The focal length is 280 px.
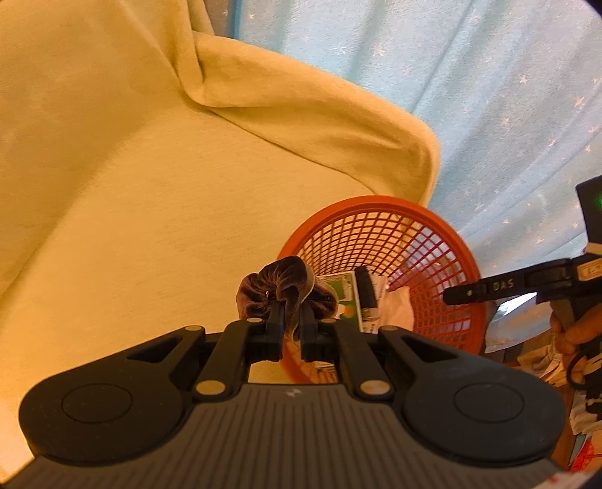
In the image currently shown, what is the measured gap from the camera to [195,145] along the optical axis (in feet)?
1.603

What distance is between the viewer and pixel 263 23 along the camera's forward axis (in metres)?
0.462

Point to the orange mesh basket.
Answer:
(379, 205)

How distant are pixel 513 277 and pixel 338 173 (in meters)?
0.417

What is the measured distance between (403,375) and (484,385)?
0.079 ft

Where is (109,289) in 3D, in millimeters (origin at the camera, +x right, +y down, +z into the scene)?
(-259, 70, 332)

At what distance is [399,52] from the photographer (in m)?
0.422

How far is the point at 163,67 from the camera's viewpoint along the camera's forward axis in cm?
41.7

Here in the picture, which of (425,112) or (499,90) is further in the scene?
(425,112)

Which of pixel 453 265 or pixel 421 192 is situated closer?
pixel 453 265

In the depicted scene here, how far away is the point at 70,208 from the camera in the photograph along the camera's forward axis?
362mm

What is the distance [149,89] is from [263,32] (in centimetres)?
26.3

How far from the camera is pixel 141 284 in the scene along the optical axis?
349mm

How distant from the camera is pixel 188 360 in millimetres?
75

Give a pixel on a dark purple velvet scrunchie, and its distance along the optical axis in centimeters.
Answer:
(286, 289), 12.6 centimeters

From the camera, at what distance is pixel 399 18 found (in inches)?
14.48

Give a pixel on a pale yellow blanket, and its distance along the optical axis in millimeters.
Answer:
(151,195), 416 millimeters

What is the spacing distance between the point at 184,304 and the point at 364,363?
33.2cm

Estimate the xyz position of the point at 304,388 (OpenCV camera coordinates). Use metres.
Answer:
(0.003, 0.036, 0.061)

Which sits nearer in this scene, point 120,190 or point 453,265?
point 453,265
